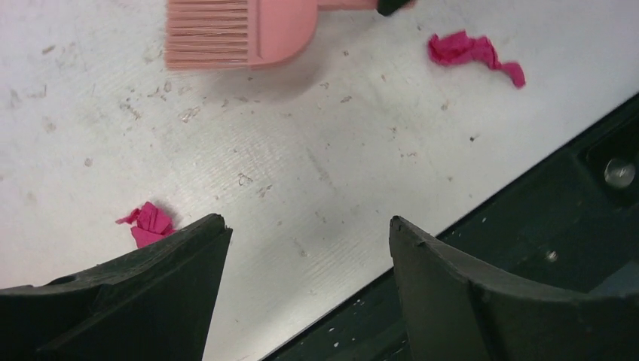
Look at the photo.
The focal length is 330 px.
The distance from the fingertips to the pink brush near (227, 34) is 16.8cm.
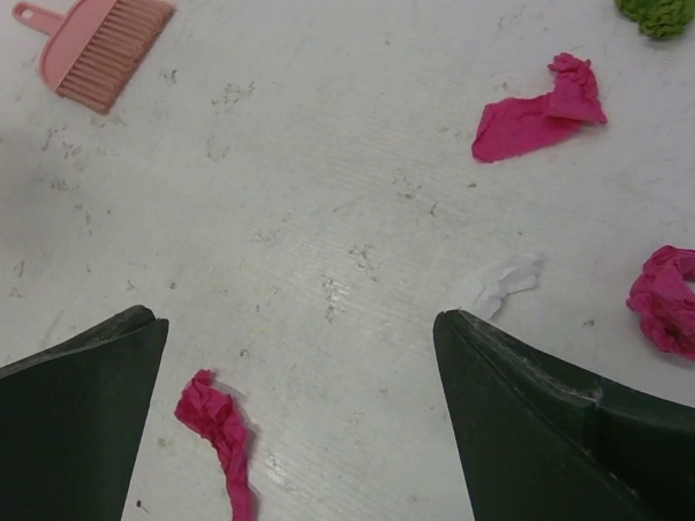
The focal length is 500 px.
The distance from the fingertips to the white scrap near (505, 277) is 18.6cm.
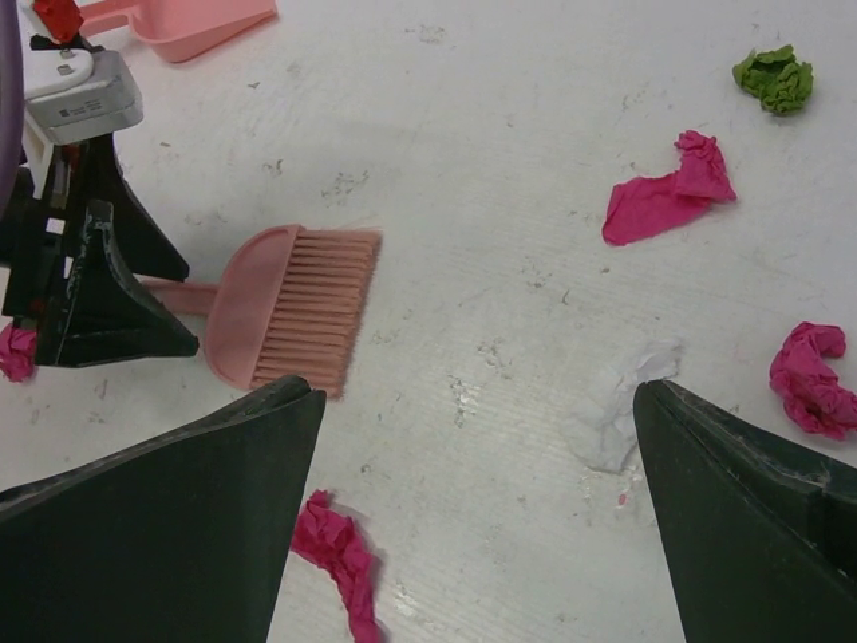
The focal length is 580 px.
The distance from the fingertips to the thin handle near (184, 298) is 35.4cm.
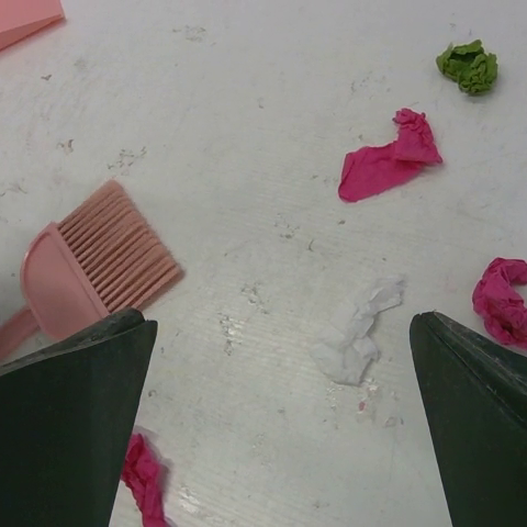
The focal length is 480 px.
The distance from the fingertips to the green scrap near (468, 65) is 30.8cm.
